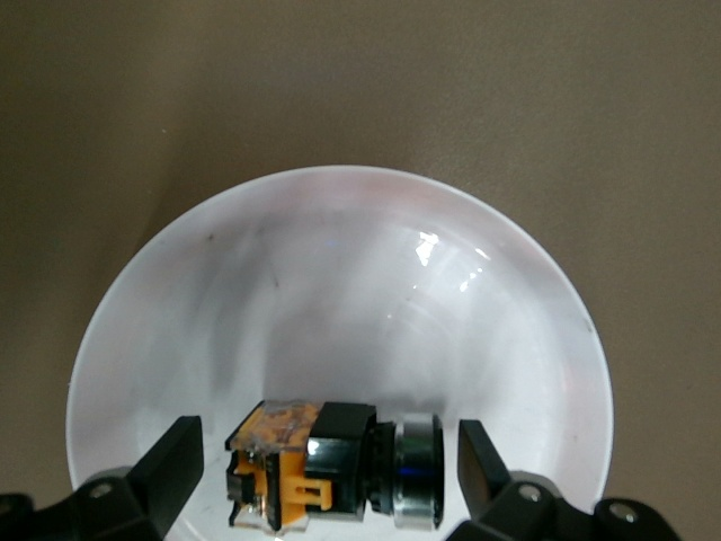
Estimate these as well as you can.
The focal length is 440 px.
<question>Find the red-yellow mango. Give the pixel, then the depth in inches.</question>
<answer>The camera can't see the red-yellow mango from here.</answer>
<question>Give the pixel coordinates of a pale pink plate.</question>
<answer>column 339, row 282</answer>
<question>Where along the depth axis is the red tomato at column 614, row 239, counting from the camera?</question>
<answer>I can't see the red tomato here.</answer>
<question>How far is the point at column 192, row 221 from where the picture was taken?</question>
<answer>5.5 inches</answer>
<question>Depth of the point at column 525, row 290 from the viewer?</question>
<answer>6.0 inches</answer>
